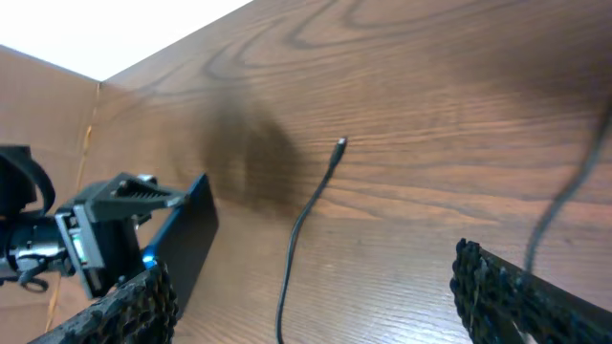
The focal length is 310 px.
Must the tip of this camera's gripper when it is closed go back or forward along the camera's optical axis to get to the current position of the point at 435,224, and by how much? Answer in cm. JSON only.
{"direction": "forward", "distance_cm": 18.3}

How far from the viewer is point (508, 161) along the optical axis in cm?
25.3

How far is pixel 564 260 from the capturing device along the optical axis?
0.726 feet

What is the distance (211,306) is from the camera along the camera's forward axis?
1.421 feet

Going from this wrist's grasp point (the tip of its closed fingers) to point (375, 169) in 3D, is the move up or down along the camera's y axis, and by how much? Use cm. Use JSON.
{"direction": "up", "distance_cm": 3.6}

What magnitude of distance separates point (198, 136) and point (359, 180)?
319mm

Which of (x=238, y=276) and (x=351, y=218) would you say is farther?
(x=238, y=276)

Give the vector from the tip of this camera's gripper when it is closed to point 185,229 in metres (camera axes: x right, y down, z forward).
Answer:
(-0.109, 0.020, 0.193)

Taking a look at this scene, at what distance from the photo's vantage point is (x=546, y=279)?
0.738ft

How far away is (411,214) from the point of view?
293 millimetres

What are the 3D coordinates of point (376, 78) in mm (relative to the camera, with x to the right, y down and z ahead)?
(81, -101, 342)

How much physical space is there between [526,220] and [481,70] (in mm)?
136

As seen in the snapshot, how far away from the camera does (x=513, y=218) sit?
0.801 feet

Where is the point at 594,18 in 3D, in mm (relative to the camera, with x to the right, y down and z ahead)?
(224, -117, 238)

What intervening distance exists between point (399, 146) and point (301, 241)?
153mm

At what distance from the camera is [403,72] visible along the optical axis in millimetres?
325

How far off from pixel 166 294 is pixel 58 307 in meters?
0.931

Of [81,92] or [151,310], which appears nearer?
[151,310]

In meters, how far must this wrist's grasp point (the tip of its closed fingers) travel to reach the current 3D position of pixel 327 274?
0.252

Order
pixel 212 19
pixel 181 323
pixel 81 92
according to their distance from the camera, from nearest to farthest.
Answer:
pixel 181 323, pixel 212 19, pixel 81 92

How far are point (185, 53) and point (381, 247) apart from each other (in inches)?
21.03

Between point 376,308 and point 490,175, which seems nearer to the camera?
point 490,175

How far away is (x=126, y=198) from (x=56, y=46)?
679mm

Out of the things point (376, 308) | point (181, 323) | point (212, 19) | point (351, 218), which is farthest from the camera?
point (212, 19)

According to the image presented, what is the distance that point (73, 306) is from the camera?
71.3cm

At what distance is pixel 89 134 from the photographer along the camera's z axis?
2.798 ft

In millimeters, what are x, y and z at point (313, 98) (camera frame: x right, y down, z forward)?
(13, -90, 391)
